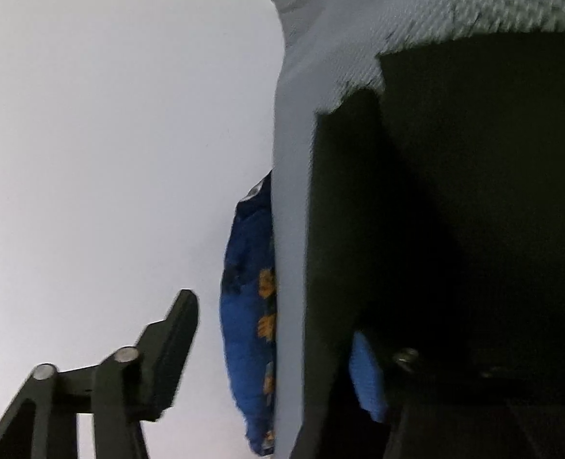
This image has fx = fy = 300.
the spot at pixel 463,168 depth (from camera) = 10.4 centimeters
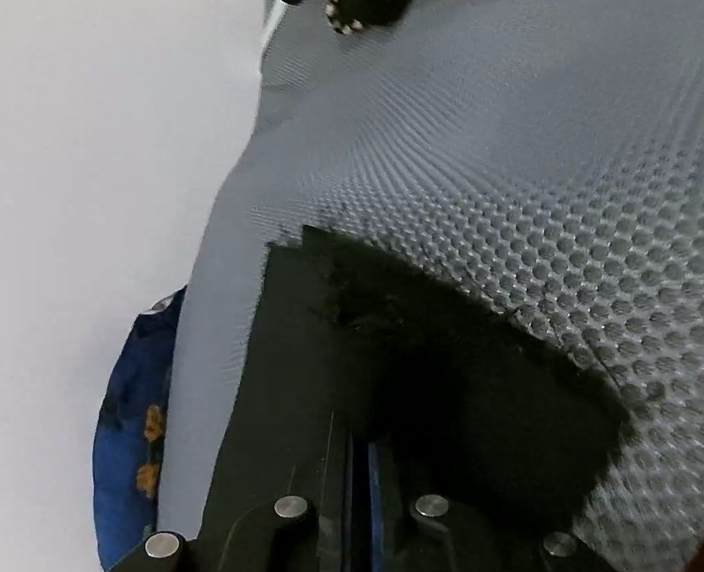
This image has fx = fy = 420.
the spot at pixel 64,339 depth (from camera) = 54.6 centimeters
